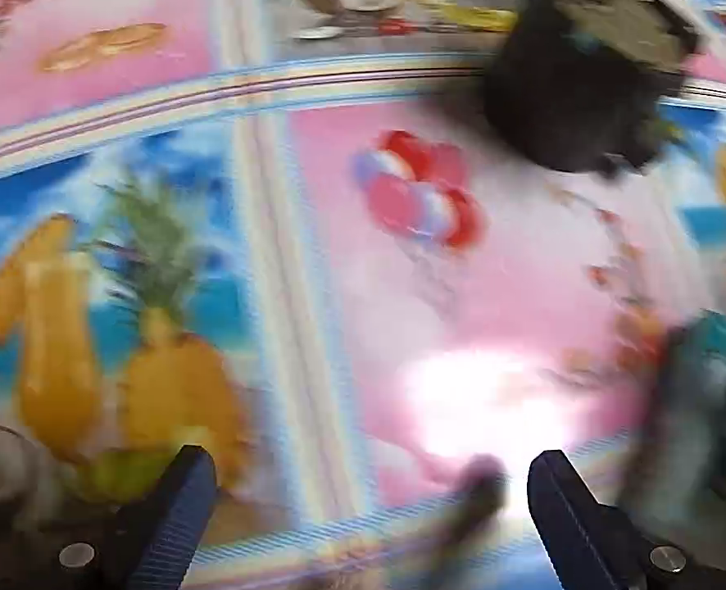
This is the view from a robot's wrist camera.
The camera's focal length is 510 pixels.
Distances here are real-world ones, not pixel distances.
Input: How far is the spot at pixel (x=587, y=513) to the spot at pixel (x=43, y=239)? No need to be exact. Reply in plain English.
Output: Approximately 6 inches.
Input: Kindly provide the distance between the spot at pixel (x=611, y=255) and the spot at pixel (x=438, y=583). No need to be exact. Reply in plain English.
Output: Roughly 5 inches.
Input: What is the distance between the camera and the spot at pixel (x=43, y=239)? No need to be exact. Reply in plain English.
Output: The camera is 5 inches from the spot at pixel (x=43, y=239).
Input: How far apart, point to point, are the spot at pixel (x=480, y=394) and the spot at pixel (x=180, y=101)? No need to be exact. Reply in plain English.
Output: Estimated: 5 inches.
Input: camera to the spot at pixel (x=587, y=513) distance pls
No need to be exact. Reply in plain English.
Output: The depth is 3 inches.
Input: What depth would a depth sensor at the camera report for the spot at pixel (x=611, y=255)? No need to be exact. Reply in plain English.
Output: About 6 inches.
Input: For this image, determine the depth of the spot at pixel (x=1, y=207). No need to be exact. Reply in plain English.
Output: Looks like 5 inches.
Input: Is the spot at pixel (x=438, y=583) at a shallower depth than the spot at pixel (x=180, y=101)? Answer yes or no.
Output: Yes
